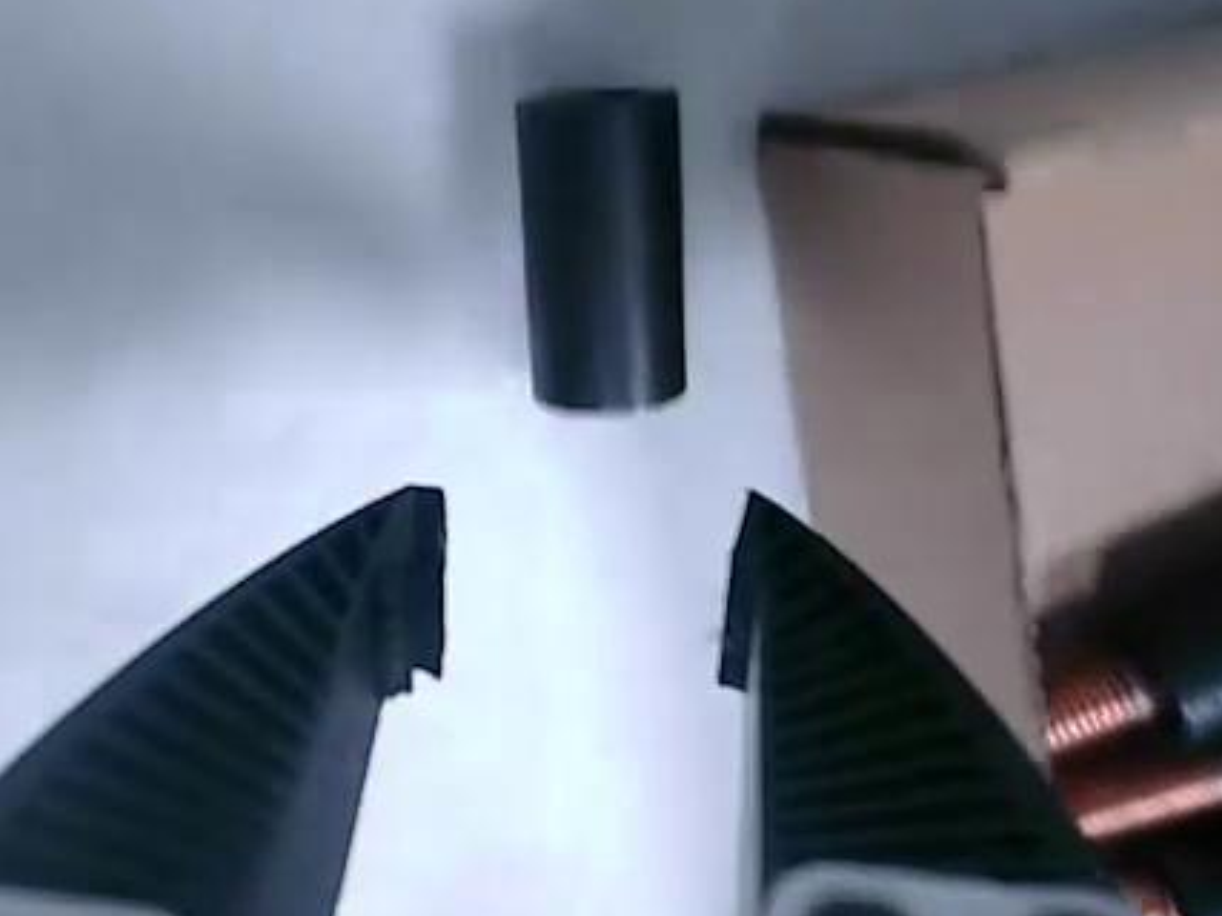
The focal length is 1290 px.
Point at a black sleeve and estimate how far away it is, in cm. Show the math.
Pixel: (605, 241)
Edge pixels: (596, 91), (609, 411)
Size in pixels = √((609 − 596)² + (411 − 91)²) = 320 px
Physical size ≈ 3.4 cm
Depth = focal length × physical size ÷ size in pixels = 1290 × 3.4 ÷ 320 = 13.7 cm
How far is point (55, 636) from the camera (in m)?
0.148
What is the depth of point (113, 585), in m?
0.148
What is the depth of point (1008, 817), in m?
0.088
